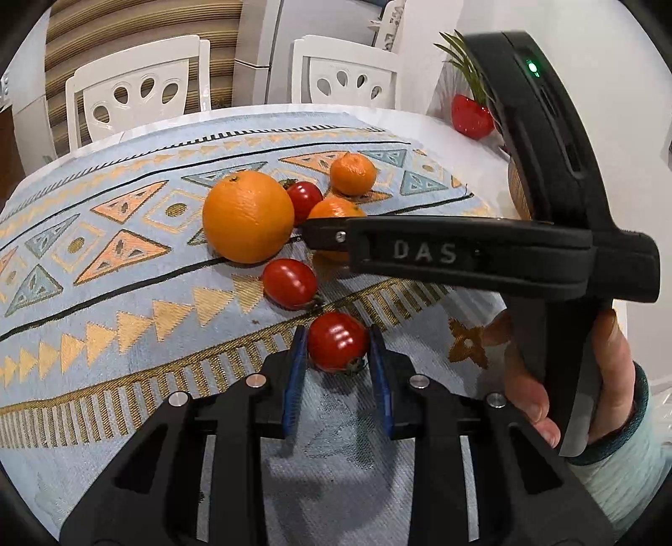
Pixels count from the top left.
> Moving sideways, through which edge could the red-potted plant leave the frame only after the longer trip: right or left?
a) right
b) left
b)
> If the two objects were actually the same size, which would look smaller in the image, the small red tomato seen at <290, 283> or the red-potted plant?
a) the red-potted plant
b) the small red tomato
a)
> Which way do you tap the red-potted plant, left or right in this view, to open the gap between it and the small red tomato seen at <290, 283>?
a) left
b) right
b)
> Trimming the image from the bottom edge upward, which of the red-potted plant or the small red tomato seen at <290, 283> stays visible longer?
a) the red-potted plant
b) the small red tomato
a)
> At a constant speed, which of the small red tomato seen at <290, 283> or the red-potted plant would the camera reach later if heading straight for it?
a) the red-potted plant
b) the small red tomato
a)
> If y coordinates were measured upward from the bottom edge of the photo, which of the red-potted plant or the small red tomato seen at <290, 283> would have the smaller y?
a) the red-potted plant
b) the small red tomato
b)
